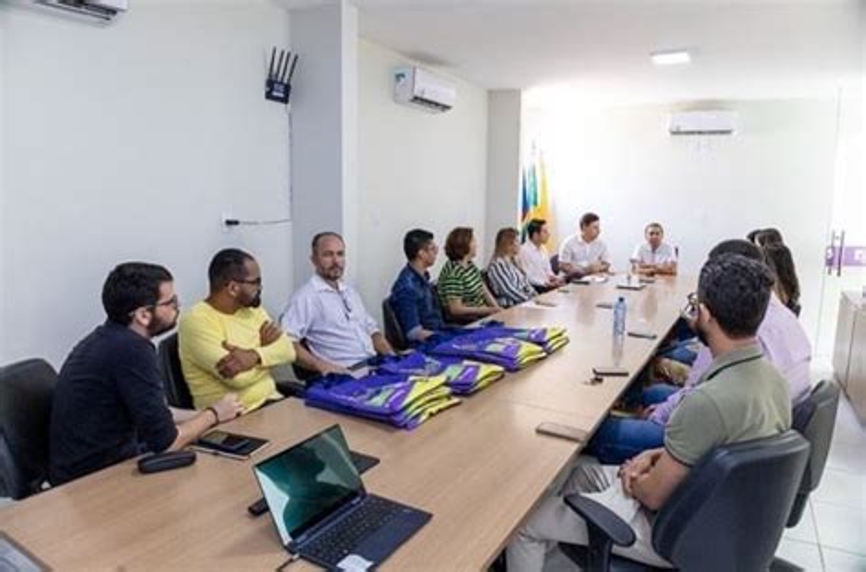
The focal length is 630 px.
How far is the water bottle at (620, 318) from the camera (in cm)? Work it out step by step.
Endpoints: (620, 296), (619, 336)
Actual size ≈ 20.2 cm
Size in the image = √((620 − 619)² + (336 − 296)²) = 40 px
Depth = focal length × actual size / size in the image = 630 × 20.2 / 40 = 318.1 cm
